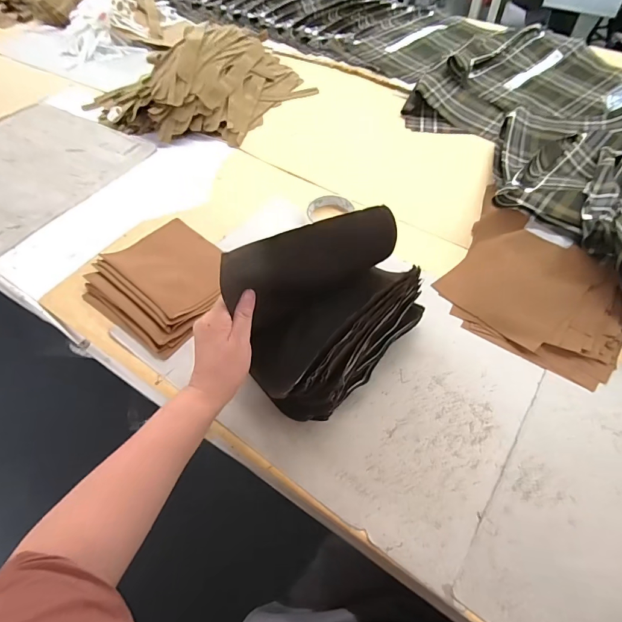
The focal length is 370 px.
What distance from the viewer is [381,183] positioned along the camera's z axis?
71.8 cm

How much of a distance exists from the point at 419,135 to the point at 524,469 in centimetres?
66.1

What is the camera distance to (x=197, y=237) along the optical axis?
0.62 m

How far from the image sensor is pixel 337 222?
0.42m

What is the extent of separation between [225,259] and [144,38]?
1.06m

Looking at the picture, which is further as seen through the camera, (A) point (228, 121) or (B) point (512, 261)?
(A) point (228, 121)

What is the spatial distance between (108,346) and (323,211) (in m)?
0.40

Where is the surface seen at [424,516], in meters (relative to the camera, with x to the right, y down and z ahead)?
(0.121, 0.220, 0.370)

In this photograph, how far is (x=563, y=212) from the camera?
52.6cm

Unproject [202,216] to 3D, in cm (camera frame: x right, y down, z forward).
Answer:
(-18.7, -16.0, 66.9)

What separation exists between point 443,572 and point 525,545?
92mm

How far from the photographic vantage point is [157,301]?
1.726 ft

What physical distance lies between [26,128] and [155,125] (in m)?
0.30

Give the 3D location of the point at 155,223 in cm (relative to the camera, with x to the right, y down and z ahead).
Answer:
(-26.3, -14.5, 65.5)

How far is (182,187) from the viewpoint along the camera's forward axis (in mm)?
710

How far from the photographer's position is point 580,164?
0.67m

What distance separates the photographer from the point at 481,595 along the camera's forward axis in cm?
32.7

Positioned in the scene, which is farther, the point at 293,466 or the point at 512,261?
the point at 512,261

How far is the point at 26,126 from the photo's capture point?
867 millimetres

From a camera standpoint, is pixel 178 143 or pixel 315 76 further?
pixel 315 76

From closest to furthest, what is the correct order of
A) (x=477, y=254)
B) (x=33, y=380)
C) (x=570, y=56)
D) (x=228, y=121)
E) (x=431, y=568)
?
1. (x=431, y=568)
2. (x=477, y=254)
3. (x=228, y=121)
4. (x=570, y=56)
5. (x=33, y=380)

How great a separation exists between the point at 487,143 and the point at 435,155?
102 millimetres

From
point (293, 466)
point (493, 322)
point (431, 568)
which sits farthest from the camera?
point (493, 322)
